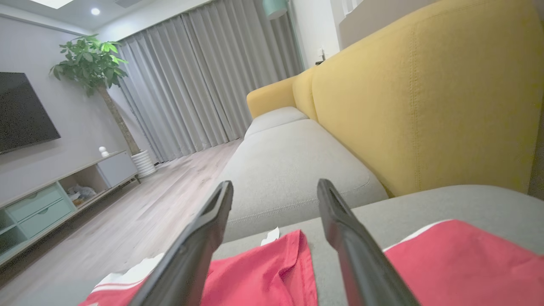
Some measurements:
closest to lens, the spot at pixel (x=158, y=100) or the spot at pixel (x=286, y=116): the spot at pixel (x=286, y=116)
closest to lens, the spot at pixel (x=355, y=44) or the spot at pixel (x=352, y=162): the spot at pixel (x=352, y=162)
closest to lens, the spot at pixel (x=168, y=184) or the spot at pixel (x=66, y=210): the spot at pixel (x=66, y=210)
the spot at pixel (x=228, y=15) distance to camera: 10.1 ft
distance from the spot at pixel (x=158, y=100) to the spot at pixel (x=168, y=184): 6.2 ft
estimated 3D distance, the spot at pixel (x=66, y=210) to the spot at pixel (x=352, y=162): 8.0 ft
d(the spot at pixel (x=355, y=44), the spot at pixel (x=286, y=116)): 3.9 ft
